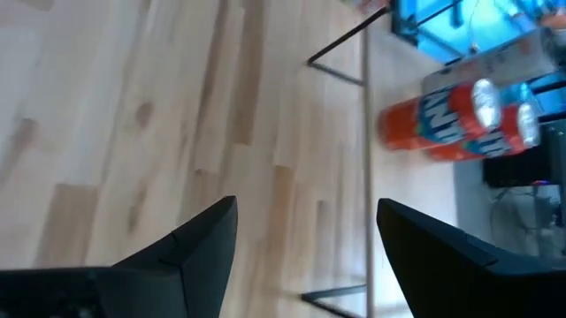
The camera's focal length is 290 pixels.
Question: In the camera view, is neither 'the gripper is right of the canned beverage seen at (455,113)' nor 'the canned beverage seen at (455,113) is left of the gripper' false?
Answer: no

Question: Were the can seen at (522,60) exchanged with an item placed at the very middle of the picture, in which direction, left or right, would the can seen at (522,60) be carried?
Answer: left

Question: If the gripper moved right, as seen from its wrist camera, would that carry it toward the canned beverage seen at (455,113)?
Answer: yes

